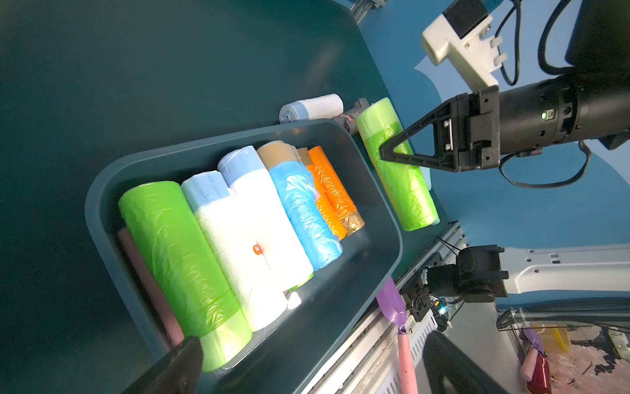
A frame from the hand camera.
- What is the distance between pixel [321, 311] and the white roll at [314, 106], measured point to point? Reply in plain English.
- 31.0 centimeters or so.
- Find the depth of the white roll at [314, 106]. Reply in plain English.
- It's roughly 38.5 centimeters from the lens.
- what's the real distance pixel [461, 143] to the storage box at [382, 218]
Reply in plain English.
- roughly 19.0 centimeters
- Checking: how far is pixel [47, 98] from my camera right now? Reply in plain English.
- Close to 21.7 centimeters.
